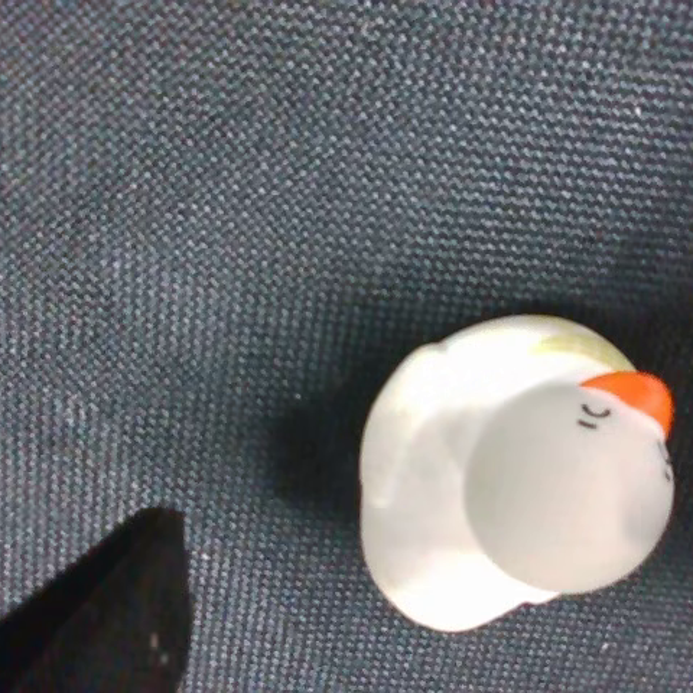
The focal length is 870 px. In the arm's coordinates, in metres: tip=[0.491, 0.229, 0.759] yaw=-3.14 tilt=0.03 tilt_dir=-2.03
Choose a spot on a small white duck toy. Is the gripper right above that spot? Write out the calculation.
Small white duck toy: pixel (513, 484)
Going straight down, the gripper lands at: (443, 561)
Offset right in the image ~ 0.008 m
Offset up in the image ~ 0.017 m
Image right, in the arm's axes = (cos(yaw), sin(yaw)) = (cos(-3.14), sin(-3.14)) = (-1.000, -0.002)
Image up, in the arm's axes = (-sin(yaw), cos(yaw)) = (0.002, -1.000)
Move = offset right * image right + offset up * image up = 0.008 * (-1.000, -0.002) + 0.017 * (0.002, -1.000) = (-0.008, -0.017) m
Goal = tip + move = (0.491, 0.229) + (-0.008, -0.017) = (0.483, 0.212) m
Length of the move = sqrt((-0.008)**2 + (-0.017)**2) = 0.019 m
Lined up (within 0.02 m)? 0.019 < 0.02, so yes
